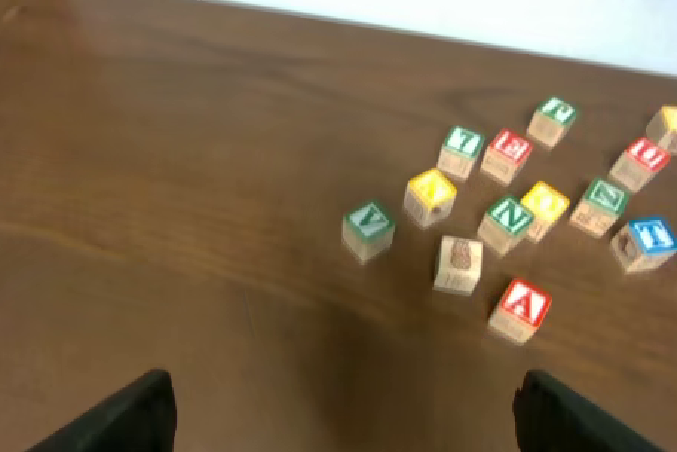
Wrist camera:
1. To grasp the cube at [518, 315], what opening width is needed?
Approximately 0.030 metres.
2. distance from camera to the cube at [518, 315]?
Approximately 0.332 metres.
